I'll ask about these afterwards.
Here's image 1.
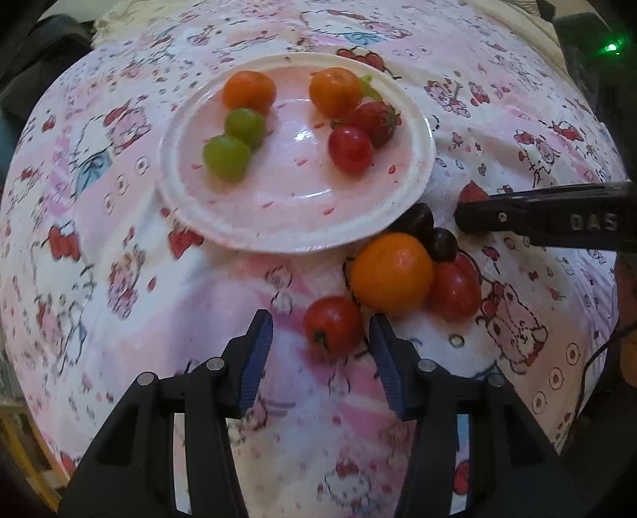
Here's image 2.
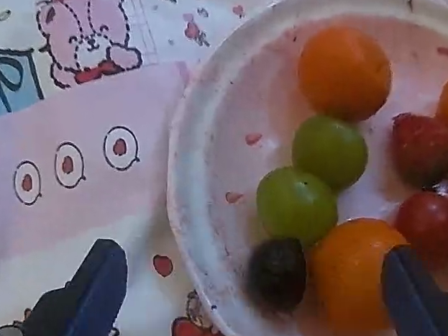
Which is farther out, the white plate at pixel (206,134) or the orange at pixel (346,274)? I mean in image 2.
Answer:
The white plate.
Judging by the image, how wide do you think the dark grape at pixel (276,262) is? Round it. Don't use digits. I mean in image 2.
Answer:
Two centimetres.
